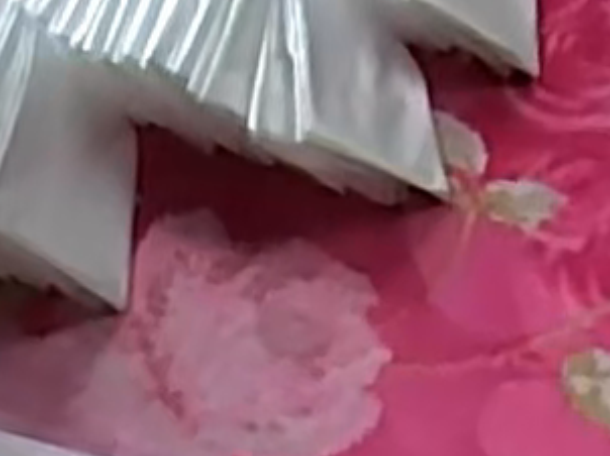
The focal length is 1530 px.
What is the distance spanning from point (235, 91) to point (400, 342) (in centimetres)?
10.2

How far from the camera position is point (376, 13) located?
568 mm

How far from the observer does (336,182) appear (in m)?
0.533

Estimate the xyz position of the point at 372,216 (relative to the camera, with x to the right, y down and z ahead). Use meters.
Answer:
(0.023, -0.004, 0.531)

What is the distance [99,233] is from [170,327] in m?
0.041

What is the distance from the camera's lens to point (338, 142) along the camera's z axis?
0.520m

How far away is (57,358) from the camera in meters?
0.486

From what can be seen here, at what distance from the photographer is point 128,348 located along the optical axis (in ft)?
1.602

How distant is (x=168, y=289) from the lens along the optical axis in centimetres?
50.4

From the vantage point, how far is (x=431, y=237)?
0.526 metres

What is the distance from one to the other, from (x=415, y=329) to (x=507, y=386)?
3.5 cm

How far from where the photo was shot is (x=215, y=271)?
1.680 ft

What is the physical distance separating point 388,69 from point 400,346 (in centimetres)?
11.8

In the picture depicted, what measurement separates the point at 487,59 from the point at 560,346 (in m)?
0.131

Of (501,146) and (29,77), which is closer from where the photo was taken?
(29,77)

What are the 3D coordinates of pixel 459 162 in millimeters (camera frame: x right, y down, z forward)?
(55, -23, 546)

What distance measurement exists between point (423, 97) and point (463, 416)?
0.434ft

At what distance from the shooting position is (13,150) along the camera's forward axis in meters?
0.493

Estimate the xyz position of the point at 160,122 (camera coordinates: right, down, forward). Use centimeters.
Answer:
(-5.1, -3.7, 53.4)
